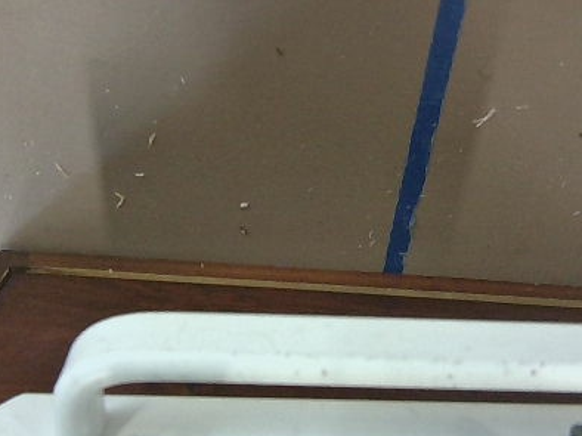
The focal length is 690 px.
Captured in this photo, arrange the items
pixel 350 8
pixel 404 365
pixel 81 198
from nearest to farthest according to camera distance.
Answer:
pixel 404 365
pixel 350 8
pixel 81 198

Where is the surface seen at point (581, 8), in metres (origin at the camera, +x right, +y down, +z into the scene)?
(0.107, -0.077, 0.256)

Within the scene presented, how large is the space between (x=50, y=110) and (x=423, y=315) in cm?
17.6

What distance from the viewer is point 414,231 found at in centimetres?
30.7

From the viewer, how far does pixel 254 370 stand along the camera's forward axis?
14.3 cm

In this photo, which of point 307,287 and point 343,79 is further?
point 307,287

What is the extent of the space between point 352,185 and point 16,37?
5.66 inches

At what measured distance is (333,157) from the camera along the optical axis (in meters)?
0.290

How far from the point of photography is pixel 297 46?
0.267 meters

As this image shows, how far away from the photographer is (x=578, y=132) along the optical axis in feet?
0.921

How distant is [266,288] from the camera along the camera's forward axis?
0.303 meters

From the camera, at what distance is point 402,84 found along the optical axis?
0.273m

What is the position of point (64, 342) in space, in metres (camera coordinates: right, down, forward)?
(-0.069, 0.038, 0.209)

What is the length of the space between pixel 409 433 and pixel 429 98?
150 mm

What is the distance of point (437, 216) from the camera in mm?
303

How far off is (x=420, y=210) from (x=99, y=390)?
18.6cm

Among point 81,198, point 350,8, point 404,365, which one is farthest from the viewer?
point 81,198

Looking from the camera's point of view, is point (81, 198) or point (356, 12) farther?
point (81, 198)

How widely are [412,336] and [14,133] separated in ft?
0.687

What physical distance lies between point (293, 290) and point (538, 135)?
0.121 metres

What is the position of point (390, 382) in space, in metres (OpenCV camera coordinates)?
(0.021, 0.034, 0.142)

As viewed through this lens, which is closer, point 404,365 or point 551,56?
point 404,365

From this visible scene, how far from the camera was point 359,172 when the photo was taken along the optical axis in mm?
293
